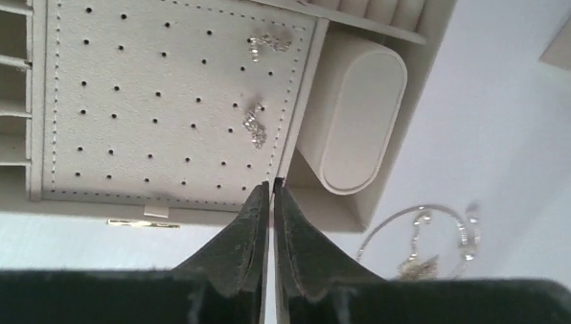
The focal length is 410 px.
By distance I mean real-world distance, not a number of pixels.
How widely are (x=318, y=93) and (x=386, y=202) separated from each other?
6.68 inches

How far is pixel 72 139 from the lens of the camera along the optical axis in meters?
0.166

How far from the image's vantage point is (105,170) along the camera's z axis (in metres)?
0.176

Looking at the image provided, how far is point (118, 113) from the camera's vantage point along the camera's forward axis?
0.547 ft

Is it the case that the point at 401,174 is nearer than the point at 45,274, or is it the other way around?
the point at 45,274

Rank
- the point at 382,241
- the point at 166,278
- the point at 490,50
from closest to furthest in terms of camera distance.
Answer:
the point at 166,278 < the point at 490,50 < the point at 382,241

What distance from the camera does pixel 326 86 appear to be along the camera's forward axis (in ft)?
0.596

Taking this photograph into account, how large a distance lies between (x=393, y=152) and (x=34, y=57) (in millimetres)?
157

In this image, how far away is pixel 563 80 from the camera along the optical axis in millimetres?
318

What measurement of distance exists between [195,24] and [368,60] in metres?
0.072

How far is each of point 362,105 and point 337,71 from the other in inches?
0.76

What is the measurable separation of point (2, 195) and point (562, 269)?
497mm

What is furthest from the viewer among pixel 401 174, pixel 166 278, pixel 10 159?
pixel 401 174

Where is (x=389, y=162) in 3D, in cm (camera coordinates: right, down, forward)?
(5.0, 0.0, 20.2)

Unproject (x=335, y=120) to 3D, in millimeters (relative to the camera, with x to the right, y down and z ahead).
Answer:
(22, -19, 182)

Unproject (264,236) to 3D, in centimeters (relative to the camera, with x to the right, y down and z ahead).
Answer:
(-0.5, 1.7, 9.9)

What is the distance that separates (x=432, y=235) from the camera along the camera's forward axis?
1.182 ft

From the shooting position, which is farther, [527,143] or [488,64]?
[527,143]

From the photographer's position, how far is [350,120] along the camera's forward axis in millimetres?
185

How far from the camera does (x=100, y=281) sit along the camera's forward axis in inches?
1.30

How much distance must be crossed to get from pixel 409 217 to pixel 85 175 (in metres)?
0.254

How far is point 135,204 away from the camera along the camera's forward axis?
187 millimetres

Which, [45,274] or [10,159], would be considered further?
[10,159]
